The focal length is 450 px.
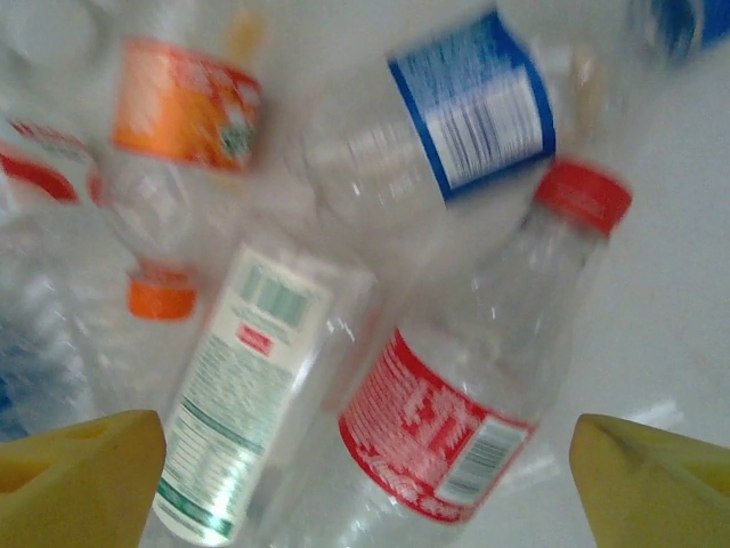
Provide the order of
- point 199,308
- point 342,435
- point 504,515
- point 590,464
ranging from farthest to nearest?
point 199,308, point 504,515, point 342,435, point 590,464

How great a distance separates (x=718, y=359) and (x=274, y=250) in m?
0.177

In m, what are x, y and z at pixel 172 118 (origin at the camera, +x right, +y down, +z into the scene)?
(-0.075, -0.062, 0.176)

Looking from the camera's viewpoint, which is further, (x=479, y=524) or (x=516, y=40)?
(x=479, y=524)

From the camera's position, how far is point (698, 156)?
0.173 meters

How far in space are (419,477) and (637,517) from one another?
8.6 cm

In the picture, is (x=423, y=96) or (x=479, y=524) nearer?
(x=423, y=96)

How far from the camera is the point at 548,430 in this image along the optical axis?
0.194 metres

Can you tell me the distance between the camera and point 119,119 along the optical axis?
0.180m

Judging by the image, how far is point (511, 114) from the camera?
15.2cm

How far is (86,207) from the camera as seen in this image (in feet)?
0.734

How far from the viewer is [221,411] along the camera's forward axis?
0.164 meters

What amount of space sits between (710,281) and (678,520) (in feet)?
0.479

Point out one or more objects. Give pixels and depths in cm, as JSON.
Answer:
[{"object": "orange-capped bottle", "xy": [172, 150], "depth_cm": 18.0}, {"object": "blue-labelled bottle", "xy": [456, 114], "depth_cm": 15.4}]

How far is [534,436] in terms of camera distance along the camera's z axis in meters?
0.195

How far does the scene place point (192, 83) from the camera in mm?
175

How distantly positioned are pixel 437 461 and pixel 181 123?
0.159m

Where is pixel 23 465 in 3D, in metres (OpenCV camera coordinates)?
(-0.055, 0.031, 0.072)
